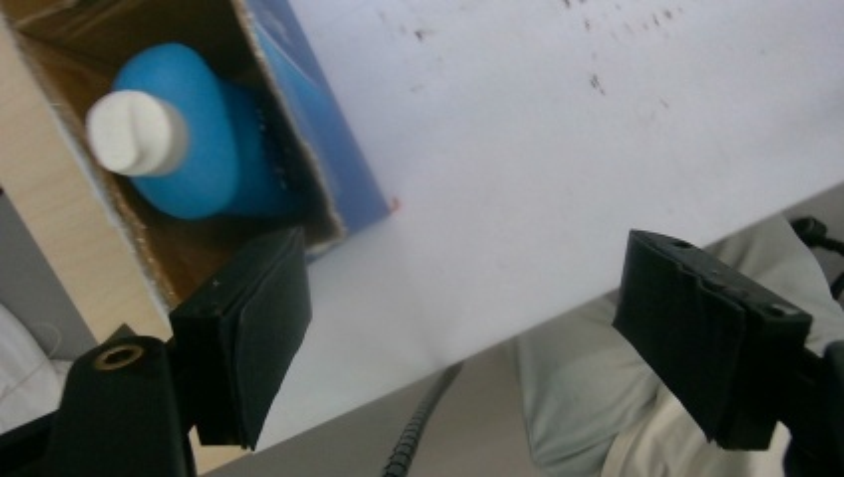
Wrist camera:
Query: What's the actual width across the bottle?
Result: 10.4cm
Query: quick check: the bottle or the box closer to cam?
Result: the bottle
